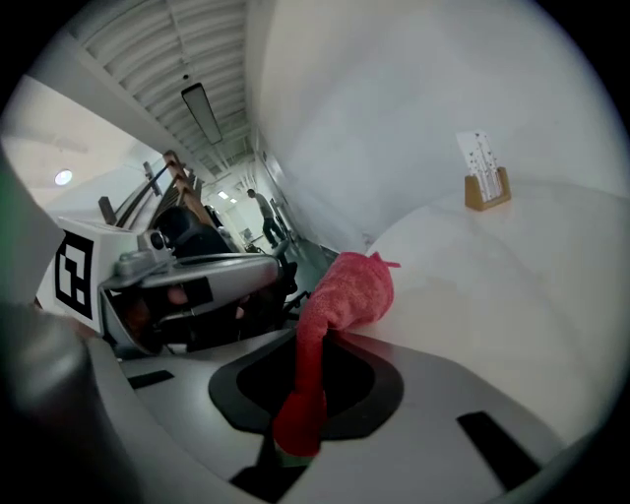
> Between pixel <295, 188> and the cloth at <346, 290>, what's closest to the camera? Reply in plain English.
Looking at pixel <295, 188> and the cloth at <346, 290>, the camera sits closer to the cloth at <346, 290>.
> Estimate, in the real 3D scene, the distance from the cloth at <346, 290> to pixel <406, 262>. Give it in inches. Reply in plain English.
The real-world distance between the cloth at <346, 290> and pixel <406, 262> is approximately 5.5in.
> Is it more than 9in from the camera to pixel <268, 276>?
Nope.
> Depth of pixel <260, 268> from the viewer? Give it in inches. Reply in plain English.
As far as I can tell, pixel <260, 268> is 4.6in from the camera.
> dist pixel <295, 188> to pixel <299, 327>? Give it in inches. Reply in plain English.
Taking depth into account, pixel <295, 188> and pixel <299, 327> are 82.9in apart.
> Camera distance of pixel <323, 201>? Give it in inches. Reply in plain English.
The photo places pixel <323, 201> at a depth of 56.3in.
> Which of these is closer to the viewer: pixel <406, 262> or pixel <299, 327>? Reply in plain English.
Of pixel <406, 262> and pixel <299, 327>, the camera is closer to pixel <299, 327>.
